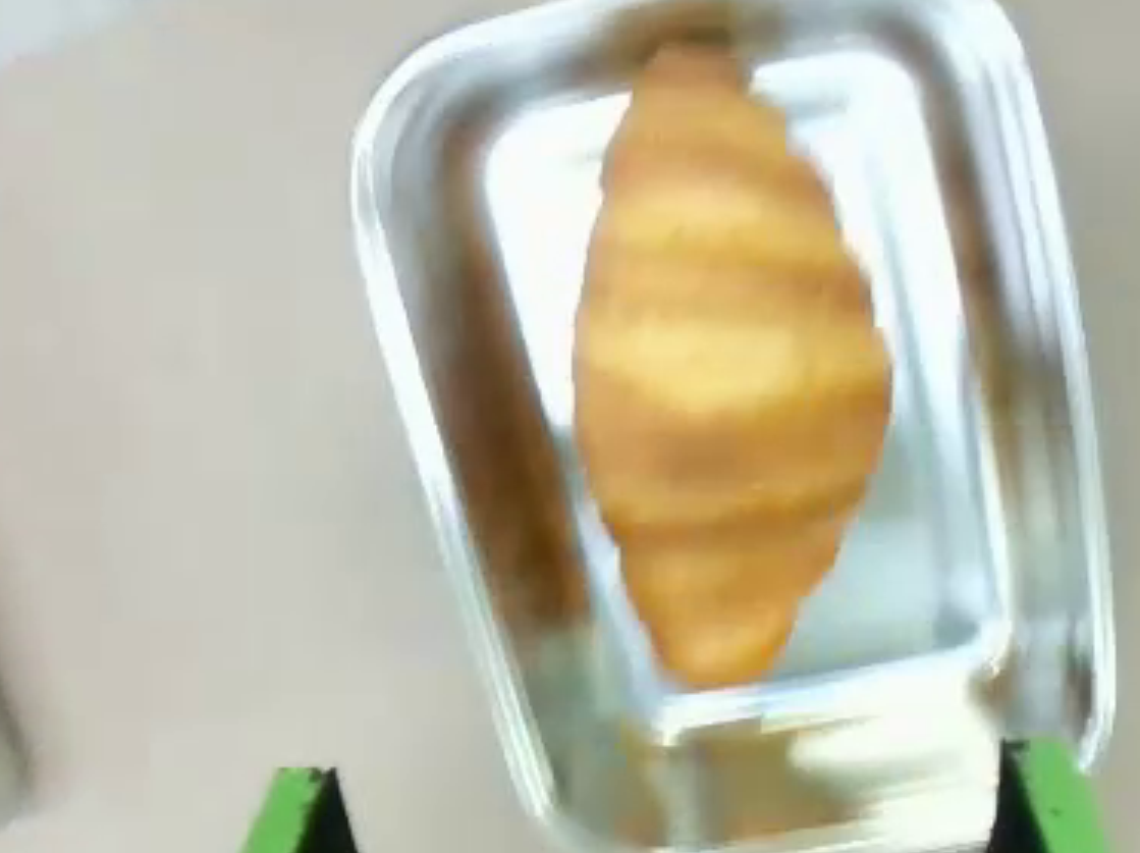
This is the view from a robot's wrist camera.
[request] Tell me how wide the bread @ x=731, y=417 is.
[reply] Approximately 64 mm
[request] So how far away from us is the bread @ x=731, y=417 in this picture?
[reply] Approximately 209 mm
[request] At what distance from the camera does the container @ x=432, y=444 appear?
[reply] Approximately 210 mm
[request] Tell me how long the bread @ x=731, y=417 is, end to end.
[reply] Approximately 139 mm
